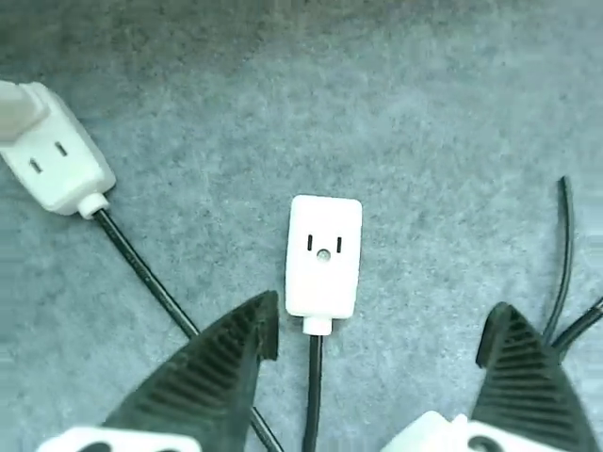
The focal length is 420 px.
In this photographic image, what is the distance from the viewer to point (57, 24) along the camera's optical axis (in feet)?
0.671

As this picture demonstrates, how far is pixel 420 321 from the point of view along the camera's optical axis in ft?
0.634

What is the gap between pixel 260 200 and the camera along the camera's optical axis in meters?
0.197

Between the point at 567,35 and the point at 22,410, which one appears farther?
the point at 567,35

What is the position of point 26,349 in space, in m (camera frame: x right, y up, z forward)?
(-0.122, -0.053, 0.181)

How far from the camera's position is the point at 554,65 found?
0.218 meters

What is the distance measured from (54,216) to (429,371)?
18.1 cm

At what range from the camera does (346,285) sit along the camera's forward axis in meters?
0.176

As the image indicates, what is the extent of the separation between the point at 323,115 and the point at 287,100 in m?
0.019

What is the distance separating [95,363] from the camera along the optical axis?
0.182 metres

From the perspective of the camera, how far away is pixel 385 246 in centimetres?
19.8

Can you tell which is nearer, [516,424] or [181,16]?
[516,424]

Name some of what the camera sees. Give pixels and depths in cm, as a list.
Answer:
- outlet socket (323, 253): 17.6 cm
- carpet (453, 113): 21.0 cm

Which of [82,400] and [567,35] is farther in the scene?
[567,35]

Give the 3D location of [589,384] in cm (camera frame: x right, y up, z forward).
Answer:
(12.6, -7.2, 19.4)

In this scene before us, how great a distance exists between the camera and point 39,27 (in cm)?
20.4

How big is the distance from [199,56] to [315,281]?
12.3 centimetres

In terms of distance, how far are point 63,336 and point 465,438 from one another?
0.173m
